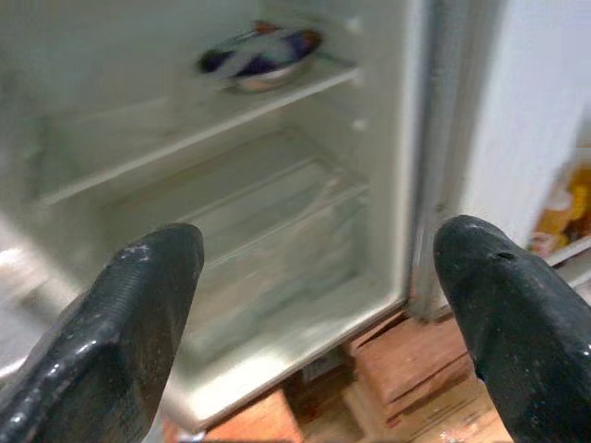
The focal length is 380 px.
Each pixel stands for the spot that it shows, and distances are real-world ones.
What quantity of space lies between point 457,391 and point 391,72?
0.699 m

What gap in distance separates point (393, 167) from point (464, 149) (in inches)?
3.43

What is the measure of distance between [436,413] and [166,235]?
863 mm

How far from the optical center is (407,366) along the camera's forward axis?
70.8 centimetres

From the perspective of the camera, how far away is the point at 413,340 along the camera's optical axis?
0.728 m

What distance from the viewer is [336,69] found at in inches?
18.44

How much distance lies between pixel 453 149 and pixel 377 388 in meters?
0.477

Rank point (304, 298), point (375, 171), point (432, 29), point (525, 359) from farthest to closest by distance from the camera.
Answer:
point (304, 298) > point (375, 171) > point (432, 29) > point (525, 359)

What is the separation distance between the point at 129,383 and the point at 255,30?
53.8 cm

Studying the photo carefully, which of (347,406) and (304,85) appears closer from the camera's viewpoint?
(304,85)

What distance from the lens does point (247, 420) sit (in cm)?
61.7

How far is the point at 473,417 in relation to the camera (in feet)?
2.507

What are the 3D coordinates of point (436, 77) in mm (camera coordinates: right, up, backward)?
(146, 152, -393)

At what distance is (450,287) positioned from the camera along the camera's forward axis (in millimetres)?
93

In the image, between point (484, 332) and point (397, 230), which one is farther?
point (397, 230)

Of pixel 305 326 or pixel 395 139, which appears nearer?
pixel 395 139

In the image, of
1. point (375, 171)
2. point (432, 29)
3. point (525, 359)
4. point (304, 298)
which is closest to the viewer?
point (525, 359)

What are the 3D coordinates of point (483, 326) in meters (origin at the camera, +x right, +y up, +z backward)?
(0.039, -0.022, -0.078)

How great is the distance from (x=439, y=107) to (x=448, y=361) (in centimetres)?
50.1

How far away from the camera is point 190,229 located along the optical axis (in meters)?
0.096

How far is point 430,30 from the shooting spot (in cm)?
36.4

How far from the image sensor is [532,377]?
0.211 ft

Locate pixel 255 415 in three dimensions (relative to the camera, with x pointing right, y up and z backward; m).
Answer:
(-0.069, -0.320, -0.622)
